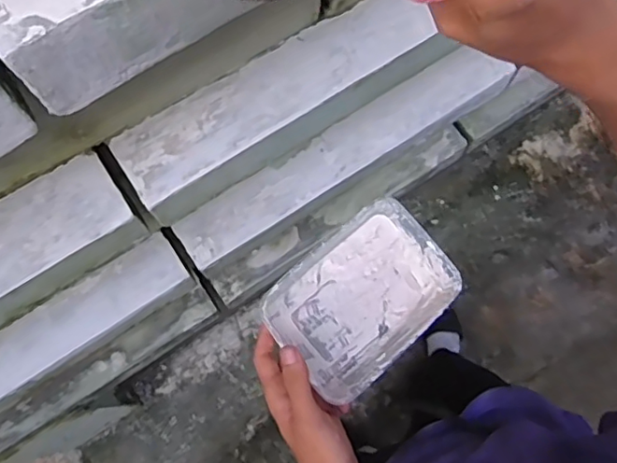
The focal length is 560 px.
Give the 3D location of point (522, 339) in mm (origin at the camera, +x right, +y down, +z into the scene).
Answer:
(590, 298, 1559)

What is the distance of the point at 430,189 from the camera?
1.721m

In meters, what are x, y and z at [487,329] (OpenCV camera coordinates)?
(0.502, 0.274, 1.584)

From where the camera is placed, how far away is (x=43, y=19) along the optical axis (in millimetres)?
303

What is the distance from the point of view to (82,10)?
0.305 meters

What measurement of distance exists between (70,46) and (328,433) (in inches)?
12.83

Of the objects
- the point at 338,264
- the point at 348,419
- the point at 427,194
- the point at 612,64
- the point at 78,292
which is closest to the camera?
the point at 612,64

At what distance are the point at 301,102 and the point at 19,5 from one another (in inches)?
12.83

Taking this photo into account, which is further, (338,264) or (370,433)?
(370,433)

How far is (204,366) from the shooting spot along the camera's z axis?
154.5 centimetres

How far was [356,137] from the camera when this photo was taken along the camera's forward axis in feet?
2.921

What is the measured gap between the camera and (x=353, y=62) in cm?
61.3

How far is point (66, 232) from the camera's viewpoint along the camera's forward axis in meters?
0.558

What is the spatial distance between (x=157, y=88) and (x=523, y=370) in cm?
131.7

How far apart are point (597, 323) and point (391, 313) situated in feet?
4.351

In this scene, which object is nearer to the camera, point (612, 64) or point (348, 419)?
point (612, 64)

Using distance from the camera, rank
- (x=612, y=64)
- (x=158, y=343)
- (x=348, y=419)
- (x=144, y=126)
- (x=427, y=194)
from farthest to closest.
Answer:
(x=427, y=194) → (x=348, y=419) → (x=158, y=343) → (x=144, y=126) → (x=612, y=64)

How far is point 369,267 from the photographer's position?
534 millimetres

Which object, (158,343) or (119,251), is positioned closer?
(119,251)

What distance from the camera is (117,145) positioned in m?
0.583

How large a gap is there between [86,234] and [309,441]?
0.980 feet

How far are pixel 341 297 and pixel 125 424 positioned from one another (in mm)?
1178

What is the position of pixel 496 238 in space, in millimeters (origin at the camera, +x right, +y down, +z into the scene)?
(553, 21, 1658)
